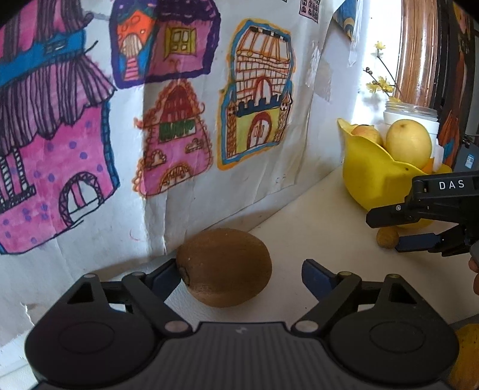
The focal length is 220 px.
Prompt: If this image had been mistakenly mirrored left-to-right, on which side of the yellow fruit at (x=408, y=140) would the kiwi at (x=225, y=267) appear, right or left?
Response: Right

Prompt: If y increases upward from the bottom of the image, is the y of the yellow fruit at (x=408, y=140) minus the y of the kiwi positive or negative?
Response: Positive

Prompt: If I push the yellow bowl at (x=376, y=180) from its left side, will it move away from the centre or toward the centre of the photo?
Response: Away from the centre

Prompt: If my eyes are on the kiwi and I'm where the camera is, should I glance left or right to spot the yellow fruit at (x=408, y=140)?
Response: Right

Prompt: Which of the kiwi or the yellow fruit at (x=408, y=140) would a wiper moving upward from the image's bottom border reach sooner?
Response: The kiwi

